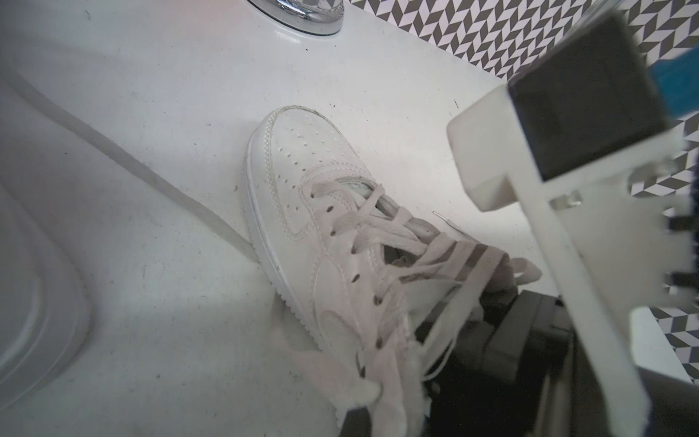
**Question:** Please compute the straight-line distance between the point at x=99, y=130 and the point at x=138, y=284. (Unit: centimetres) Digits only.
**Answer:** 10.7

**Question:** How far is the point at x=556, y=127 from where the picture was taken (centimetres)? Digits only.
**Answer:** 6.2

**Question:** What's the distance to the point at x=181, y=176 from the camera position (centimetres)? Digits only.
**Answer:** 17.5

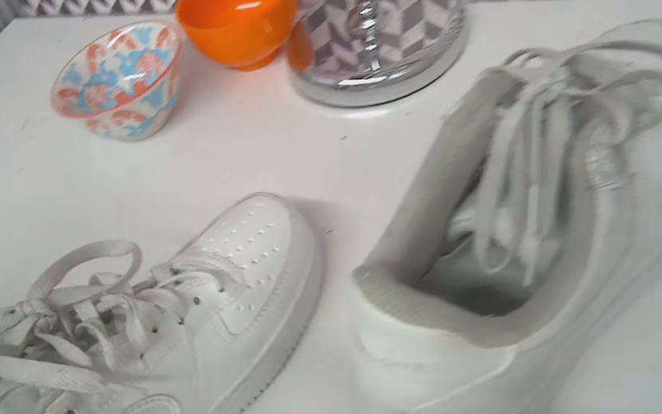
**Question:** Please compute the straight-line distance between the point at x=596, y=273 and the point at x=41, y=348. (Unit: centimetres) Digits only.
**Answer:** 21.8

**Question:** How far is the point at x=231, y=319 from where the picture was taken (centimetres)? Digits only.
**Answer:** 26.5

**Question:** What's the distance to the point at x=41, y=348 from the camera position (centimetres)? Digits only.
**Answer:** 21.0

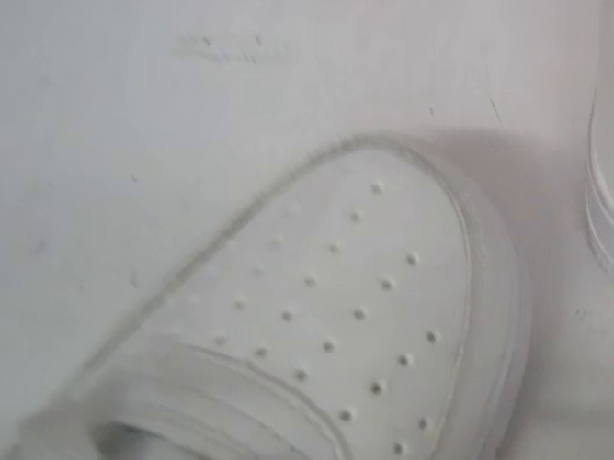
**Question:** Please compute the straight-line distance between the point at x=541, y=378 and the point at x=562, y=302. (Unit: centimetres) Digits only.
**Answer:** 2.3

**Question:** How far is the point at x=401, y=342 from where the picture was taken (centimetres)? Digits only.
**Answer:** 13.4

**Question:** What's the distance to the point at x=601, y=311 from the camera position (centimetres)? Digits only.
**Answer:** 16.6

